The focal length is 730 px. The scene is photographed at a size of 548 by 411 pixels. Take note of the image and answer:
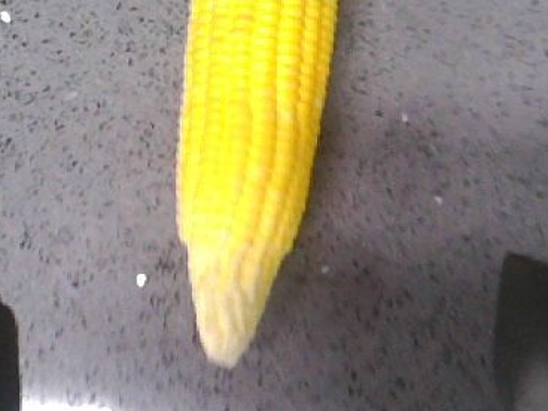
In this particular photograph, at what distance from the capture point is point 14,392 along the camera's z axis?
0.381ft

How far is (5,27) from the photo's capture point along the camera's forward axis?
0.869ft

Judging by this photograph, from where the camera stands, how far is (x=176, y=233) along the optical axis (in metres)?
0.26

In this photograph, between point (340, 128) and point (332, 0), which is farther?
point (340, 128)

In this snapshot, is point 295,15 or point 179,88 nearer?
point 295,15

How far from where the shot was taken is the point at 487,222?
262mm

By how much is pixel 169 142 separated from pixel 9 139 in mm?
57

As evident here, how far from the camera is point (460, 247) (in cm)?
26.0

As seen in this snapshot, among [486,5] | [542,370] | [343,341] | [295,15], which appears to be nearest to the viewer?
[542,370]

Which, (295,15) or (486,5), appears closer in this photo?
(295,15)

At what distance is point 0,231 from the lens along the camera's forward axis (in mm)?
254

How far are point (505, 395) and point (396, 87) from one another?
164 millimetres

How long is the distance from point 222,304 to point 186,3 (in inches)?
4.60

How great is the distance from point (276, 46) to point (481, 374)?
0.423 feet

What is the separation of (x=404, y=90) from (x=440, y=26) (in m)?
0.03

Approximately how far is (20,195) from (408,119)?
0.463 feet

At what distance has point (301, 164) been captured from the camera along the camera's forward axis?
0.23 metres

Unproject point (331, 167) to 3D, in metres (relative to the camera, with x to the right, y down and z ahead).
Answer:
(0.021, -0.014, 0.263)

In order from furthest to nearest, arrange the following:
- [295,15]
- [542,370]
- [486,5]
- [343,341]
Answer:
[486,5]
[343,341]
[295,15]
[542,370]

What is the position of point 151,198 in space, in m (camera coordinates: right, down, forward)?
(-0.043, -0.002, 0.258)

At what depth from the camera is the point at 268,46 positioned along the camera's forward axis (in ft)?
0.72

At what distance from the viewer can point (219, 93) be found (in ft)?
0.72

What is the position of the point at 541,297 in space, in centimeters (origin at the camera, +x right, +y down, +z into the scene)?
(3.7, 1.3, 10.6)
